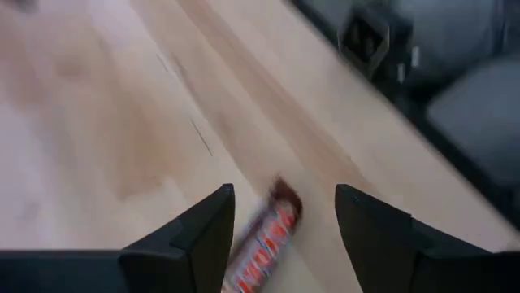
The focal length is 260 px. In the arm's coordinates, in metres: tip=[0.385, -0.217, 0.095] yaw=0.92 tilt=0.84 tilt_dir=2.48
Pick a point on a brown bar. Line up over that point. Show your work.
Brown bar: pixel (266, 242)
Going straight down, the gripper lands at: (276, 228)
Offset right in the picture ≈ -0.006 m
Offset up in the picture ≈ -0.010 m
Picture right, in the arm's axes = (cos(yaw), sin(yaw)) = (cos(0.92), sin(0.92)) = (0.606, 0.796)
Picture up, in the arm's axes = (-sin(yaw), cos(yaw)) = (-0.796, 0.606)
Move = offset right · picture right + offset up · picture up = -0.006 · (0.606, 0.796) + (-0.010) · (-0.796, 0.606) = (0.004, -0.011) m
Goal = tip + move = (0.385, -0.217) + (0.004, -0.011) = (0.389, -0.228) m
Distance to move = √(0.004² + (-0.011)²) = 0.012 m
Lined up already (within 0.02 m)? 0.012 < 0.02, so yes
